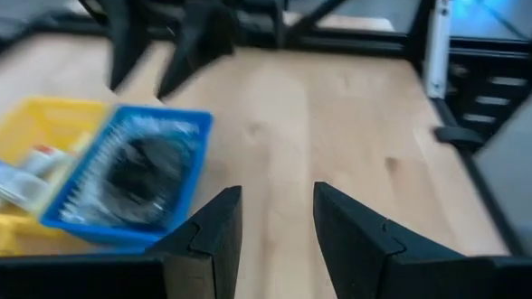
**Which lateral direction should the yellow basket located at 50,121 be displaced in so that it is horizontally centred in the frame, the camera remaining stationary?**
Right.

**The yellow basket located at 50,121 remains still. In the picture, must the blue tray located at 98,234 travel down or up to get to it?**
Up.

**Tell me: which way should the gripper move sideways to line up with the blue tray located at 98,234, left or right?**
Left.

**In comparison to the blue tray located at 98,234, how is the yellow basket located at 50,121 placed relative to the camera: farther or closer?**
Farther.

